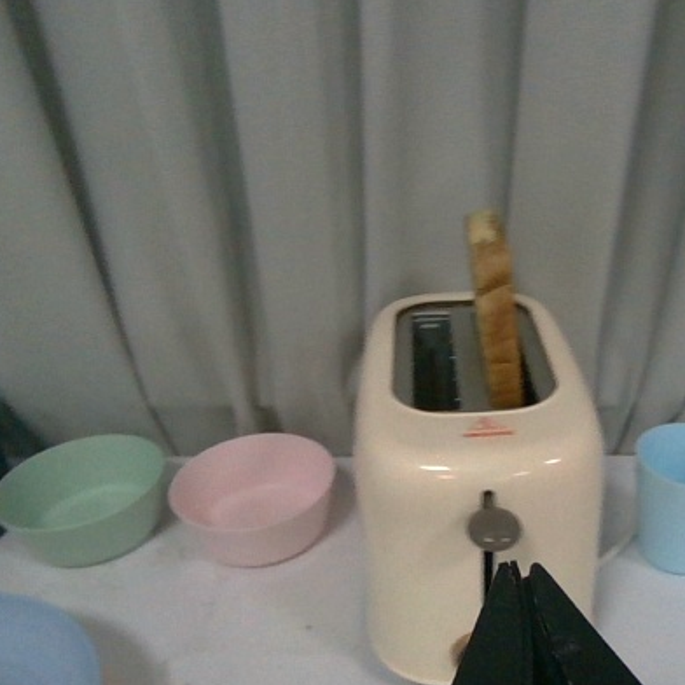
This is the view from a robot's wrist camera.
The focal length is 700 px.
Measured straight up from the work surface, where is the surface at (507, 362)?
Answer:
17.0 cm
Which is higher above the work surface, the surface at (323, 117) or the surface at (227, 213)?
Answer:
The surface at (323, 117)
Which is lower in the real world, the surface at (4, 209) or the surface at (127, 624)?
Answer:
The surface at (127, 624)
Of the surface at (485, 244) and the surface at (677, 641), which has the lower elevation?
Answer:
The surface at (677, 641)
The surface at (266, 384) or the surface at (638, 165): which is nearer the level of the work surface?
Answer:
The surface at (266, 384)
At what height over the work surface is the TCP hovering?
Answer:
27.4 cm
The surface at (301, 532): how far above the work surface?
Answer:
2.4 cm
